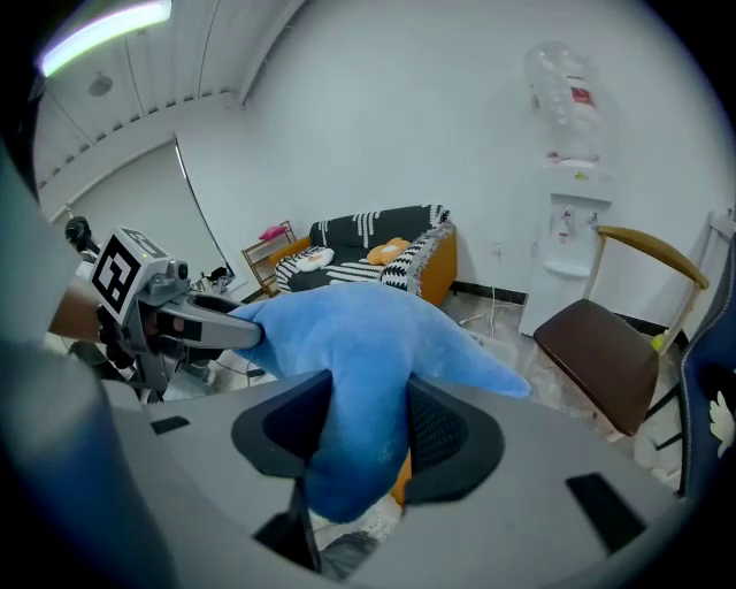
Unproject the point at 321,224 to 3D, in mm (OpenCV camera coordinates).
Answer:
(-524, -698, 1777)

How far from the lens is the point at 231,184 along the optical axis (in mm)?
1612

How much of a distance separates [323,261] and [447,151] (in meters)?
1.114

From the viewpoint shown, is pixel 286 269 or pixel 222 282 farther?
pixel 222 282

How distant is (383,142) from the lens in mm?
935

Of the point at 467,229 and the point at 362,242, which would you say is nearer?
the point at 467,229

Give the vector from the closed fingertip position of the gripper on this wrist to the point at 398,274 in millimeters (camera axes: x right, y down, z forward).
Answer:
(110, -108, 516)

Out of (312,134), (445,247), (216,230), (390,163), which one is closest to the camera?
(445,247)

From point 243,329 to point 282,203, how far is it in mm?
2534

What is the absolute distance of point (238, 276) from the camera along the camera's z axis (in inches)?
75.48

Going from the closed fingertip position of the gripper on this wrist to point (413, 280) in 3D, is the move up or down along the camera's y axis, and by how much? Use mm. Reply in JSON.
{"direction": "up", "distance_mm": 87}

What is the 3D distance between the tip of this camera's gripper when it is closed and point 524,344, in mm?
1050

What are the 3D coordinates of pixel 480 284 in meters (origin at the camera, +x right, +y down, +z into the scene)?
(0.750, -0.033, 1.073)

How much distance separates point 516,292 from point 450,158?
900mm

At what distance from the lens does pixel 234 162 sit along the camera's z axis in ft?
5.065

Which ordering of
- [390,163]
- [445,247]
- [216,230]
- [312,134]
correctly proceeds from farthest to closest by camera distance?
[216,230]
[312,134]
[390,163]
[445,247]

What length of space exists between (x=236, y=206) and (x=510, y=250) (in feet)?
8.958

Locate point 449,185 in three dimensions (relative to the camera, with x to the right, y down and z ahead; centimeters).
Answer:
(45.3, -59.6, 86.3)

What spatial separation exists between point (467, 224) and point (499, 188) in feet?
0.916

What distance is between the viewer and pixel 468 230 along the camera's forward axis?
93.7cm

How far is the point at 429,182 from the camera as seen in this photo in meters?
0.925

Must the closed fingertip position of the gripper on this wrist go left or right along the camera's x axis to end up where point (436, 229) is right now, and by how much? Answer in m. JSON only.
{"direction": "right", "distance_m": 0.352}

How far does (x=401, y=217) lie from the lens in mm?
1128

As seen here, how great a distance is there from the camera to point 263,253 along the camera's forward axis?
205.7 centimetres

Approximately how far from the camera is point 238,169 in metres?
1.609

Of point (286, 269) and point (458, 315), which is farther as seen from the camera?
point (286, 269)

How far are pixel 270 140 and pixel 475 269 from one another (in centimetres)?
268.4
